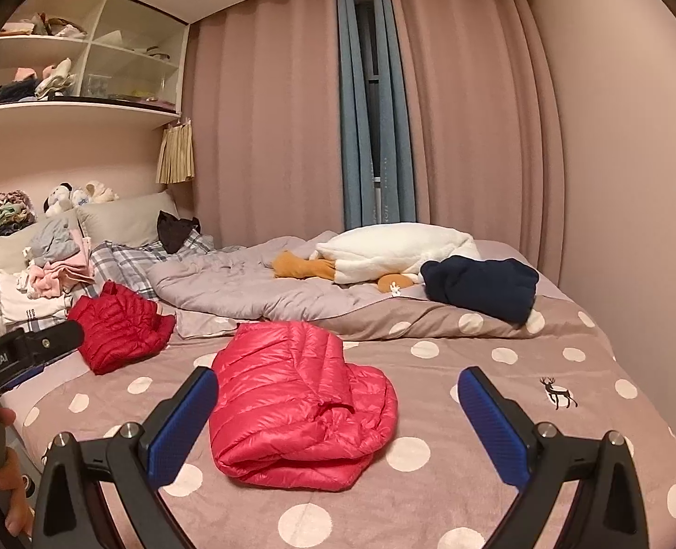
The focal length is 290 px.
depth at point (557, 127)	103.8 cm
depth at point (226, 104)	145.3 cm
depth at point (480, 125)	115.8 cm
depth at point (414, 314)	67.9 cm
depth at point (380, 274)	88.5 cm
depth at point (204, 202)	166.7 cm
